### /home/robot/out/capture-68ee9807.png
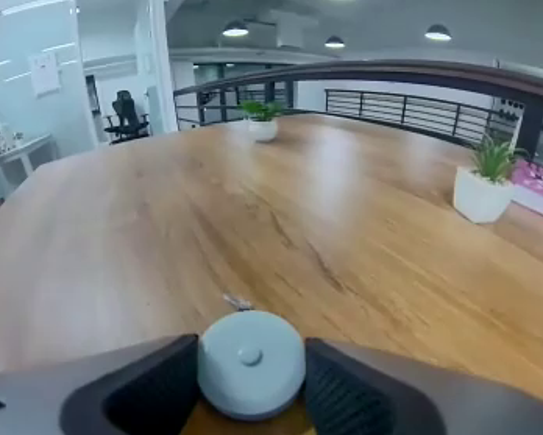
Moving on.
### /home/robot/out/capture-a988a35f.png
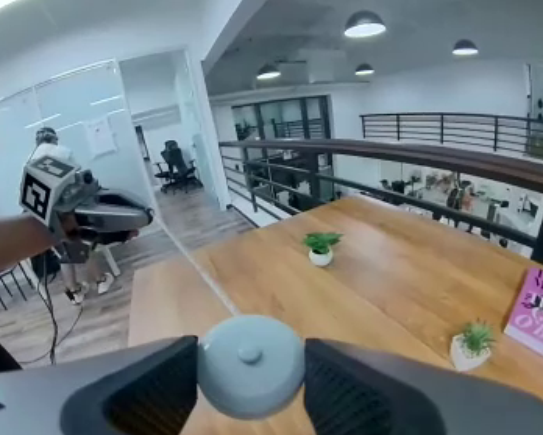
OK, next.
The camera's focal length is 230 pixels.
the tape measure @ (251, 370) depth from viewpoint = 3.6 inches
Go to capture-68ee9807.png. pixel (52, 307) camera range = 4.7 inches
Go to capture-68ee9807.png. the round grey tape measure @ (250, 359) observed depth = 3.5 inches
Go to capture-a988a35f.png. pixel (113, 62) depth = 88.3 inches
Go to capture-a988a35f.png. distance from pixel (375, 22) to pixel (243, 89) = 143.9 inches
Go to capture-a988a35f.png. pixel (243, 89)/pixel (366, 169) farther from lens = pixel (366, 169)
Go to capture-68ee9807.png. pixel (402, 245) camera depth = 7.3 inches
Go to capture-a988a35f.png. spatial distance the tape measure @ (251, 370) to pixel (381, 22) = 134.4 inches
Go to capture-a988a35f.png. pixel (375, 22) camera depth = 85.4 inches
